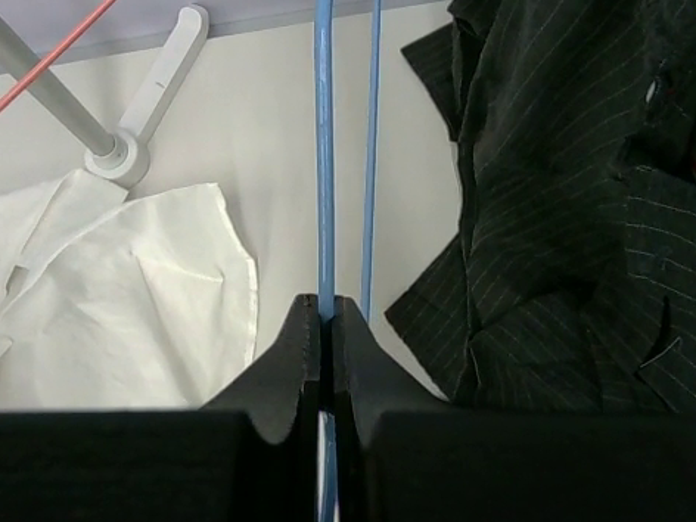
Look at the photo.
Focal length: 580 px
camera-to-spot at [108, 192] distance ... 56.6 cm
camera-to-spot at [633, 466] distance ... 3.3 cm
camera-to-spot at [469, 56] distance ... 49.6 cm
